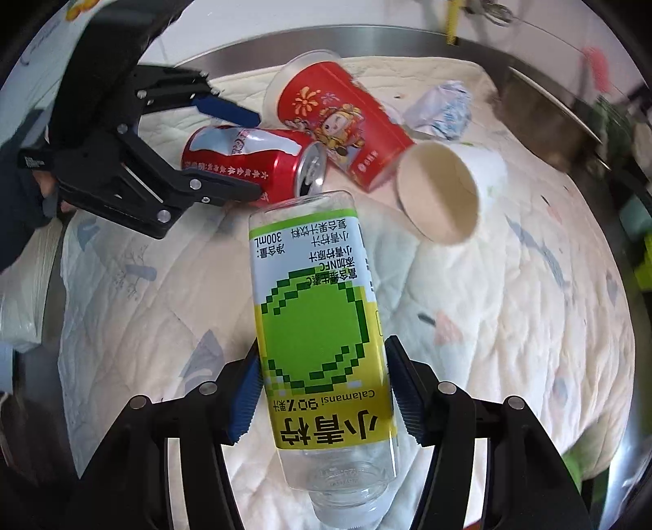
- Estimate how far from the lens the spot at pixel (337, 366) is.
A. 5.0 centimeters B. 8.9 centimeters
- B. 8.9 centimeters
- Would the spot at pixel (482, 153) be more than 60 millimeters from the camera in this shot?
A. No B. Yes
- B. Yes
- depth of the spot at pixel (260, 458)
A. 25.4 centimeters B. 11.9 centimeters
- B. 11.9 centimeters
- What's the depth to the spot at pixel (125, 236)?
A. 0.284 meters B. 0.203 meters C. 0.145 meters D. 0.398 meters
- B. 0.203 meters
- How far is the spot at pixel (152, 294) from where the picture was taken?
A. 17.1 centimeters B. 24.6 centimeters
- A. 17.1 centimeters
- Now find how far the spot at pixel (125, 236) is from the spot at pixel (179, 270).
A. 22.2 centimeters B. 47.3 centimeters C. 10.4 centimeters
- C. 10.4 centimeters
